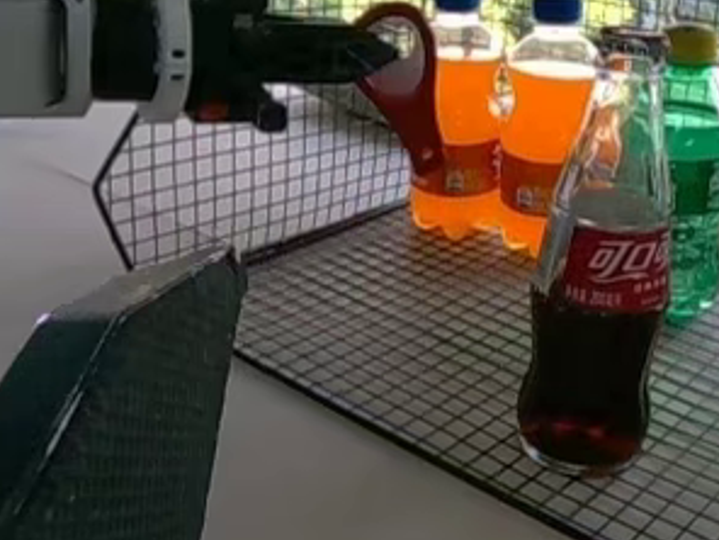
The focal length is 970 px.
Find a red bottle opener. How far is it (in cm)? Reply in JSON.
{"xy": [397, 88], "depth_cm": 47.2}
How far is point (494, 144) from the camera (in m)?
0.590
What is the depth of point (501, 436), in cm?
42.0
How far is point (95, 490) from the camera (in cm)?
6.8
